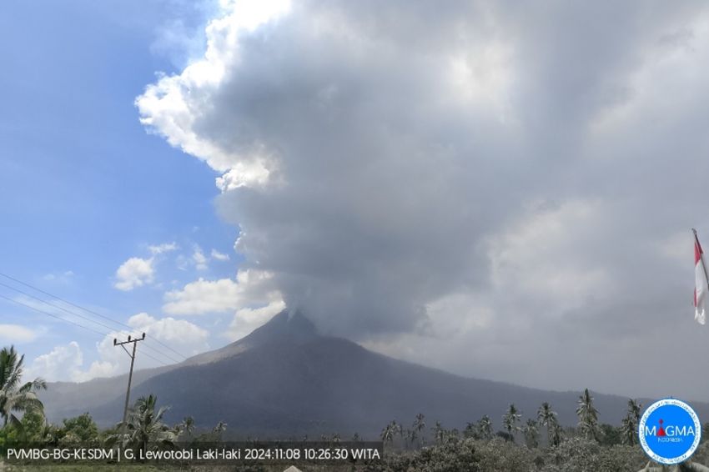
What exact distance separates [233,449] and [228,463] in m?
3.10

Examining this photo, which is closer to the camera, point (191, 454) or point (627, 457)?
point (627, 457)

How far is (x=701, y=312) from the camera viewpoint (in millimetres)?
15922

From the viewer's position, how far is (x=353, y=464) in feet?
177

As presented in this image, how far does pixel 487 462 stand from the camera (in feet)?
133

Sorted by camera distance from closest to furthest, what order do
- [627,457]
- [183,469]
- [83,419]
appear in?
[627,457] → [183,469] → [83,419]

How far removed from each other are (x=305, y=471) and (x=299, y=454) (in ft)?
14.8

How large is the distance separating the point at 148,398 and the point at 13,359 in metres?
15.4

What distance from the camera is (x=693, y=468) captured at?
27.1 ft

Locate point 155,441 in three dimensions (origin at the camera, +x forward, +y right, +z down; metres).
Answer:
(51.72, -20.49, 21.17)

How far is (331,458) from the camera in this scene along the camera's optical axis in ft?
196

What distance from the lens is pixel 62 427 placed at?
216ft

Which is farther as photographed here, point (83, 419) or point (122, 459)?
point (83, 419)

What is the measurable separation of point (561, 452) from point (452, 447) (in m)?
8.96

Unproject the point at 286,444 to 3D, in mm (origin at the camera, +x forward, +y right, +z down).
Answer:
(69938, -9466, 28980)

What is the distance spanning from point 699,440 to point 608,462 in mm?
35596

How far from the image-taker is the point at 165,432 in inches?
2099

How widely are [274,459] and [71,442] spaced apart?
21320 mm

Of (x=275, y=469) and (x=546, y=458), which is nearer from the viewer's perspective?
(x=546, y=458)

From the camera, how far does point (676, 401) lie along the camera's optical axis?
310 inches

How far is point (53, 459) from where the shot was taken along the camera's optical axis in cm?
4334

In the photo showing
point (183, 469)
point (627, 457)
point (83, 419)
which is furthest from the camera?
point (83, 419)

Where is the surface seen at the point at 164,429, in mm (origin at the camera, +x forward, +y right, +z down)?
(54250, -20497, 20948)
